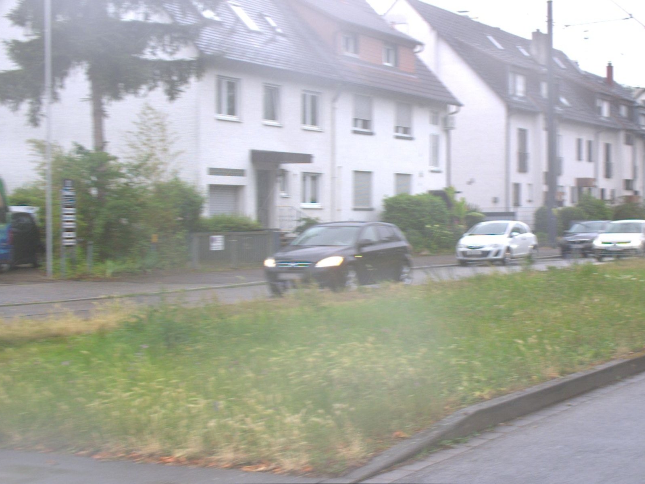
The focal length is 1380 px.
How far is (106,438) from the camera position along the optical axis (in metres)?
8.52

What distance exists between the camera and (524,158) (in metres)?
68.4

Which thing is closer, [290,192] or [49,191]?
[49,191]

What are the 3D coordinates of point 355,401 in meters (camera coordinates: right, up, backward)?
(0.21, -1.00, -8.71)

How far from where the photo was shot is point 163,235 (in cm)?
3550

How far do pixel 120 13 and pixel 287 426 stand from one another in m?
28.7

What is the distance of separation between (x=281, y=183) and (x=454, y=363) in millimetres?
36967

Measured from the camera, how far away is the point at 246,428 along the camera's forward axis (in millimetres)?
8534

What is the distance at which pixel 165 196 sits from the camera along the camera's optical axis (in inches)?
1393

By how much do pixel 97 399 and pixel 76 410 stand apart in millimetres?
149

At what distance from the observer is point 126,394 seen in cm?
881

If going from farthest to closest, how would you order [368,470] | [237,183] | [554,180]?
[554,180] > [237,183] > [368,470]

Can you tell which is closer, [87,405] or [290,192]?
[87,405]

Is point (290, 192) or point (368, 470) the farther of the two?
point (290, 192)

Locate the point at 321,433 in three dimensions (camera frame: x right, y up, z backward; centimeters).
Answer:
(-1, -114, -830)

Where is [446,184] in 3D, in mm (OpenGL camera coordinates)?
(5301, 2446, -59297)

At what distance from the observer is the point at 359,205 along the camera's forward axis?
170 feet

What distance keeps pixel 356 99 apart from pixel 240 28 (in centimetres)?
748

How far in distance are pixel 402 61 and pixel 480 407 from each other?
48.5m

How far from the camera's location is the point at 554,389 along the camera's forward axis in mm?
10609

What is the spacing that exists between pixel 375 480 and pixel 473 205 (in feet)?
160

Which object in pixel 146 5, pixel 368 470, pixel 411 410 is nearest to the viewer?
pixel 368 470

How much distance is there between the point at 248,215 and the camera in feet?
136
